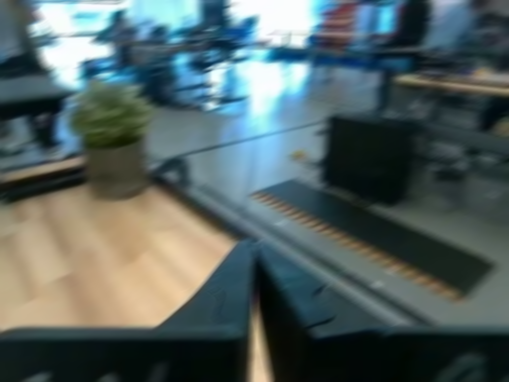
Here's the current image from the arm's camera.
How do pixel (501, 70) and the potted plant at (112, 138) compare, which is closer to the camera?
potted plant at (112, 138)
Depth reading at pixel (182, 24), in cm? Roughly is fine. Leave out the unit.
484
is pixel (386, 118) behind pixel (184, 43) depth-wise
No
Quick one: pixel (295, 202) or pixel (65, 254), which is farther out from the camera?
pixel (295, 202)
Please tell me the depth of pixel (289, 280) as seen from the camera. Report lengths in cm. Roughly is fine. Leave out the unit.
8
